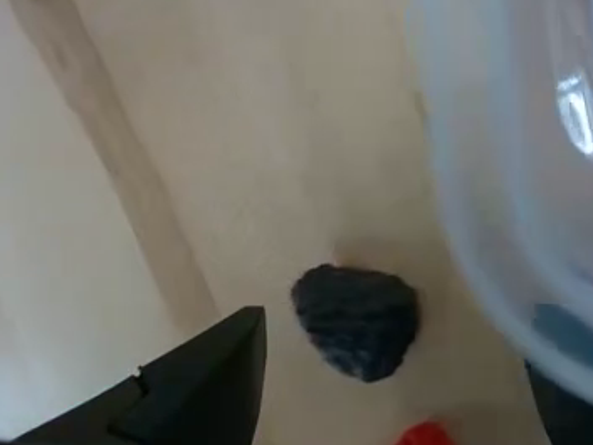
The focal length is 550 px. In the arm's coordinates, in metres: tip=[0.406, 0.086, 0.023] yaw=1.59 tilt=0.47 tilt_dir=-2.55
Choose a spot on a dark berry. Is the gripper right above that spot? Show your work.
Dark berry: at (356, 319)
Where the gripper would land: (401, 328)
Error right in the picture ~ -0.009 m
Error up in the picture ~ 0.001 m
Picture right, in the arm's axes = (cos(yaw), sin(yaw)) = (cos(1.59), sin(1.59)) = (-0.019, 1.000)
Picture up, in the arm's axes = (-sin(yaw), cos(yaw)) = (-1.000, -0.019)
Move = error right * picture right + error up * picture up = -0.009 * (-0.019, 1.000) + 0.001 * (-1.000, -0.019) = (-0.001, -0.009) m
New position = tip + move = (0.406, 0.086) + (-0.001, -0.009) = (0.405, 0.077) m
Distance to move = sqrt((-0.001)**2 + (-0.009)**2) = 0.009 m
Lined up (within 0.02 m)? 0.009 < 0.02, so yes
